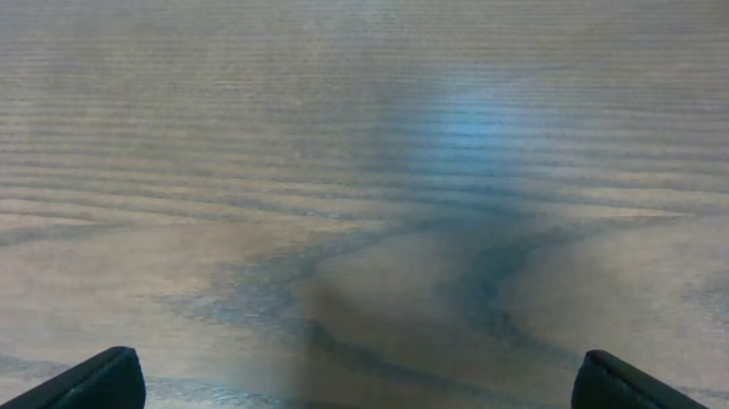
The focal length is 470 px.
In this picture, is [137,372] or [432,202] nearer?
[137,372]

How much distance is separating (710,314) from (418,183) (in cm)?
13.1

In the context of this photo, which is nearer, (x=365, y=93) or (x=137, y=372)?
(x=137, y=372)

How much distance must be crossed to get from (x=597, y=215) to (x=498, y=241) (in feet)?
0.152

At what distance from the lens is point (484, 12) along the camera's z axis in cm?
26.2

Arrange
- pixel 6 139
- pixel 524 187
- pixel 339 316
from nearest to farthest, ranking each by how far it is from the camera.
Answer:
pixel 339 316
pixel 524 187
pixel 6 139

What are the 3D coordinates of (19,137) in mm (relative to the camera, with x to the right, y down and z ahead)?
(-181, -36, 241)

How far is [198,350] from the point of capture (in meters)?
0.195

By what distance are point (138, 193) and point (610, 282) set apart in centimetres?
21.8

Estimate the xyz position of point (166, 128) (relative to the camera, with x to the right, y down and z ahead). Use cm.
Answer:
(-10.2, -3.9, 24.0)

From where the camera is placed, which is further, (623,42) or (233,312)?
(623,42)

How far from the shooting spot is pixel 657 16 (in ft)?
0.841

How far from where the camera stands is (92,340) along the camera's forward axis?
0.652ft

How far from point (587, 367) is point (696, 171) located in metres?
0.174

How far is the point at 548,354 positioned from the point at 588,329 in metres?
0.020

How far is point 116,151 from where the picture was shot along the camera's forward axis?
23.5cm

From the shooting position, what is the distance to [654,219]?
0.210 metres

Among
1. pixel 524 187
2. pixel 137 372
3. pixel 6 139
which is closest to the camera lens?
pixel 137 372

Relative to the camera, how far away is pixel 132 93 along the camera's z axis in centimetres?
24.9

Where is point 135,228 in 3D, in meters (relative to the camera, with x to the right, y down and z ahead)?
(-0.108, 0.011, 0.218)

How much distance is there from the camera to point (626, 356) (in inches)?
7.41

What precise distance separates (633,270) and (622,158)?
0.054 metres

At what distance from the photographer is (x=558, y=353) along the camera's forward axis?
0.190 metres
